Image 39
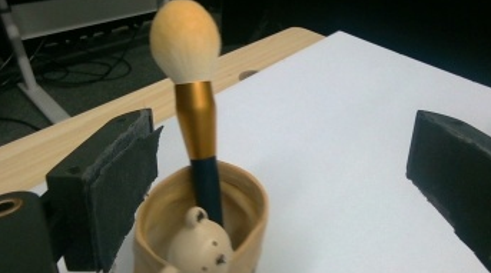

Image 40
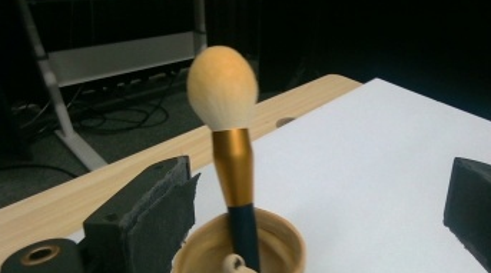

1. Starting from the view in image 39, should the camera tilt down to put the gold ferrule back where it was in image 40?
No
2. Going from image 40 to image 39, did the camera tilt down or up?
Down
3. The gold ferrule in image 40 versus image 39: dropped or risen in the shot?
Dropped
